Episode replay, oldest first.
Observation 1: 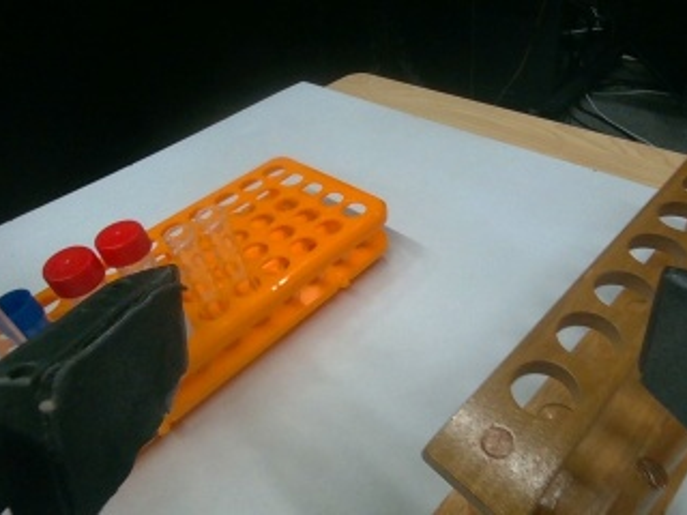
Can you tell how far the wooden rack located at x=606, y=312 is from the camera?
17.5cm

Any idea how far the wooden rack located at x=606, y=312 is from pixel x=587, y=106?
184.1cm

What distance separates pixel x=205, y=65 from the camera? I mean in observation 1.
116.1cm

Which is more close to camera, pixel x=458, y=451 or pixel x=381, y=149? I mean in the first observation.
Pixel x=458, y=451

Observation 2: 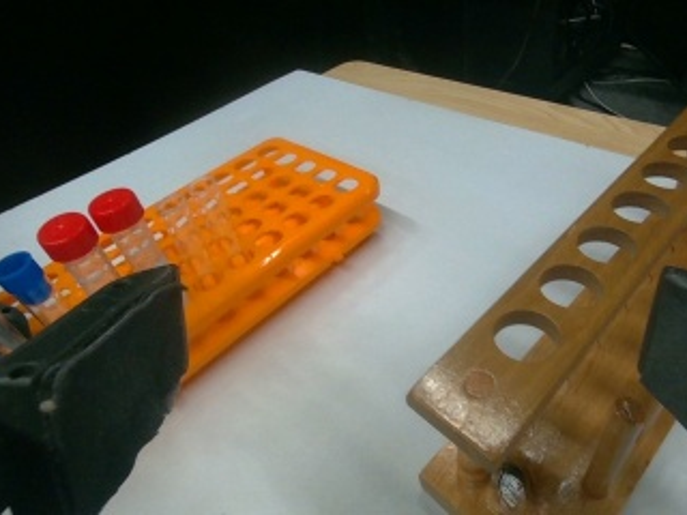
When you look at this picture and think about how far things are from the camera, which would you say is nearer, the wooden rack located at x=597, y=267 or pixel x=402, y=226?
The wooden rack located at x=597, y=267

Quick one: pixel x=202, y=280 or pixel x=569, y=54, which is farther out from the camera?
Pixel x=569, y=54

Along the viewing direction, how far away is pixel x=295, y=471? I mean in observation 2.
22.9cm

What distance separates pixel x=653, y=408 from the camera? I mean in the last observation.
18.4cm

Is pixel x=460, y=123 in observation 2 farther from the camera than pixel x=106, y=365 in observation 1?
Yes

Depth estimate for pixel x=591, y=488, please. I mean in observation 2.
17.8cm

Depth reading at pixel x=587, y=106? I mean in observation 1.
171.4cm

